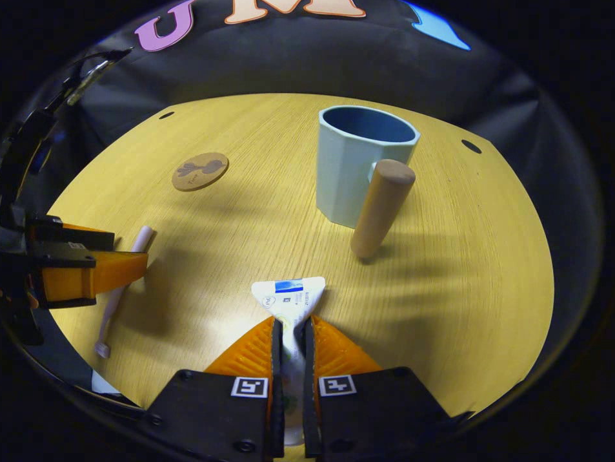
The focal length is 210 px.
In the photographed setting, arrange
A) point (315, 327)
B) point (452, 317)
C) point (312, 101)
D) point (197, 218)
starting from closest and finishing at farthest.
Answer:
point (315, 327), point (452, 317), point (197, 218), point (312, 101)

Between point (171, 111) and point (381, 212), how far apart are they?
738 millimetres

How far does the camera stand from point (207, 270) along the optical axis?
0.168 metres

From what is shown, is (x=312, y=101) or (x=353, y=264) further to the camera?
(x=312, y=101)

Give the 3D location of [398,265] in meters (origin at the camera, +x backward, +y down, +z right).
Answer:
(-0.172, 0.035, 0.083)

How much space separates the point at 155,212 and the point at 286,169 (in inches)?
7.02

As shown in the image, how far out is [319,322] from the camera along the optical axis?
4.91 inches

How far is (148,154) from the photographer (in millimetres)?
296

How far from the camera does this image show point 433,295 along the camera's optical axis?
0.506 feet

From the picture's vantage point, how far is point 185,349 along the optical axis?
0.405 ft

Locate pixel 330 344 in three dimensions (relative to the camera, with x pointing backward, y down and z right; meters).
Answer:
(-0.099, 0.071, 0.014)

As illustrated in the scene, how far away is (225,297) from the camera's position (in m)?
0.154

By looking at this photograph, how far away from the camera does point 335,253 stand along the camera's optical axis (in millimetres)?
180

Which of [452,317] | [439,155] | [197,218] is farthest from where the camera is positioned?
[439,155]

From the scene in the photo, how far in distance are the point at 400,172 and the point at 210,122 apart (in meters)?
0.432

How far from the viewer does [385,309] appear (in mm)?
149

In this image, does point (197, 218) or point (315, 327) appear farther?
point (197, 218)

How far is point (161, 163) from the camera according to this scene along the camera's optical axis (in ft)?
0.892

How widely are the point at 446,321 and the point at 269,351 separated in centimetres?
15.5

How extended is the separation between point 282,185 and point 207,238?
106 millimetres

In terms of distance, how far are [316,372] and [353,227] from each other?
5.80 inches

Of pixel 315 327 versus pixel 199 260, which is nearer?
pixel 315 327

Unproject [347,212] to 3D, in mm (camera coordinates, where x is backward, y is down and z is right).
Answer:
(-177, -18, 35)
